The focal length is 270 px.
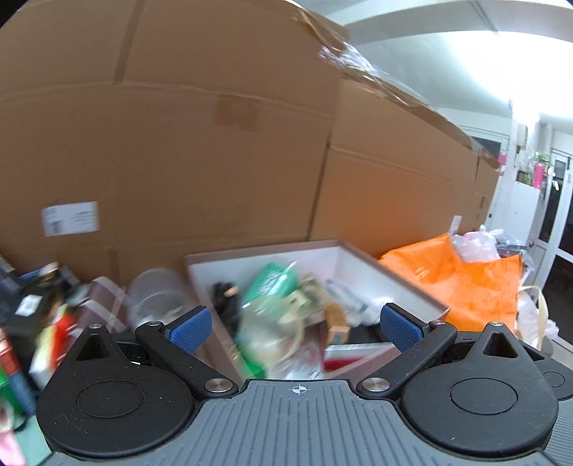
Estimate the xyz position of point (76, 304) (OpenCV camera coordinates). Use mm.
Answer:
(-296, 81, 260)

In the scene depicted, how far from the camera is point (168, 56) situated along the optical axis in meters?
0.239

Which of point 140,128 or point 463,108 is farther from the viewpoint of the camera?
point 463,108

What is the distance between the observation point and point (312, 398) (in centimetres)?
5.7

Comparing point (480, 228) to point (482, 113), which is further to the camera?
point (482, 113)

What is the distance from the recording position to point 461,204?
2.605ft

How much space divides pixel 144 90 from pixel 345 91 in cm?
31.7

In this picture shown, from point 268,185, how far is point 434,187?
19.61 inches

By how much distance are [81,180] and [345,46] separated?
1.467 ft

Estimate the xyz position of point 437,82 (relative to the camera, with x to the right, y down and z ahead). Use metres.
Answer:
(1.210, -1.389, 1.755)

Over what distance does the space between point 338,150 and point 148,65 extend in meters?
0.336

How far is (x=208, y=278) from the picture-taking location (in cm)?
40.7

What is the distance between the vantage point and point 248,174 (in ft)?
1.241

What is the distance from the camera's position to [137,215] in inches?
12.25

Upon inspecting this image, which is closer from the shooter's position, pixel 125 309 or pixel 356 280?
pixel 125 309

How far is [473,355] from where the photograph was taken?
0.066 meters

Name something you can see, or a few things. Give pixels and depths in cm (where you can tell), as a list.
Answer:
- clear plastic cup (154, 298)
- orange bag (466, 283): 59.2 cm
- small brown carton (338, 324)
- green packet (274, 283): 41.3 cm
- shallow white-lined box (344, 256): 52.9 cm

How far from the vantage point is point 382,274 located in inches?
17.74
